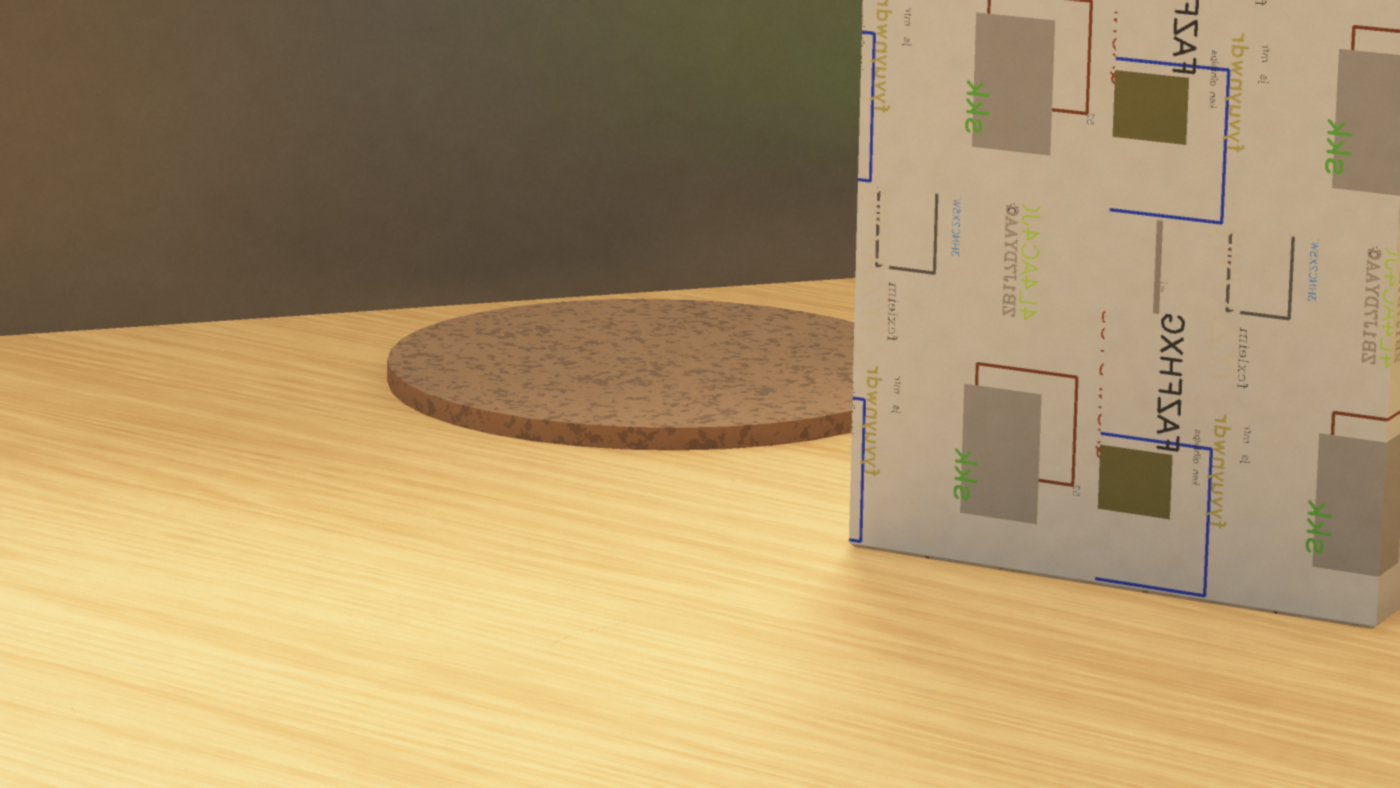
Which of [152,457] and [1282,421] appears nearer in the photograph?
[1282,421]

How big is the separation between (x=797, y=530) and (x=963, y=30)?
3.50 inches

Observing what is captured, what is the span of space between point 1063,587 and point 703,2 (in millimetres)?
216

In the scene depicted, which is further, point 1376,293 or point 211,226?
point 211,226

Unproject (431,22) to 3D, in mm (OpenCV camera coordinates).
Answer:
(-51, -70, 871)

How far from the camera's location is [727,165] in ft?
2.95

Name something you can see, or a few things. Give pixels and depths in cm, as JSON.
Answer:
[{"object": "coaster", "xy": [634, 374], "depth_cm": 81.9}]

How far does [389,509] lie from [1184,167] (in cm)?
14.5

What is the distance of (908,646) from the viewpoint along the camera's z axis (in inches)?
26.71

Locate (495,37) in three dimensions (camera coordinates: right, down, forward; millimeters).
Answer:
(-39, -68, 876)

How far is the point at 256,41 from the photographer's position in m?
0.86

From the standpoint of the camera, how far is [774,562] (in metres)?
0.72

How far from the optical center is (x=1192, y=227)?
69.0 cm

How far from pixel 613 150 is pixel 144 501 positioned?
0.567 ft

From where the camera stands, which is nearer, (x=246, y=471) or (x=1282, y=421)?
(x=1282, y=421)

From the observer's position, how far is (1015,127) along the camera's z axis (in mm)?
700

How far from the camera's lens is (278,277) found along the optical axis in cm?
87.2

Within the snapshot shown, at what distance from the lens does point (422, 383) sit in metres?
0.81
